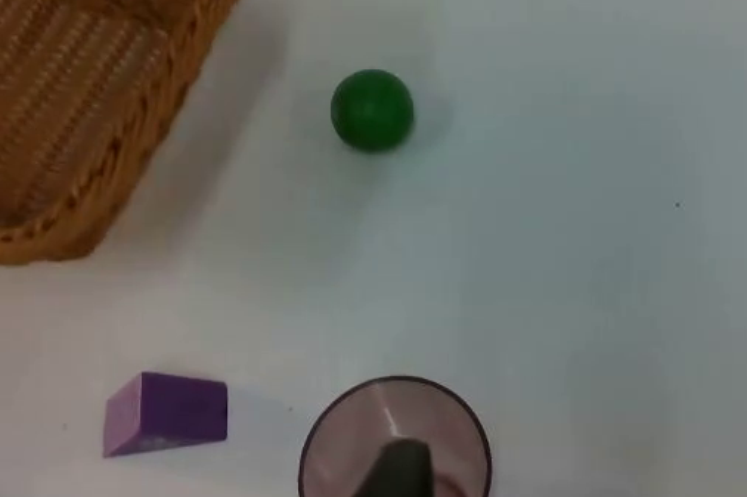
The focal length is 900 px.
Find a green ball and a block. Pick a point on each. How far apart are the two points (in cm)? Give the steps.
Green ball: at (372, 105), depth ≈ 47.1 cm
Block: at (158, 412), depth ≈ 40.9 cm
Gap in the image plane ≈ 17.5 cm
Depth gap = 47.1 − 40.9 = 6.2 cm
Total distance = √(gap in the image plane² + depth gap²) = √(17.5² + 6.2²) = 18.6 cm
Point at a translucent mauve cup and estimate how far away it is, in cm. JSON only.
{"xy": [381, 410], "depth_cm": 35.1}
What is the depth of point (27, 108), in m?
0.514
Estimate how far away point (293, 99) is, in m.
0.521
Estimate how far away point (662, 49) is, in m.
0.523
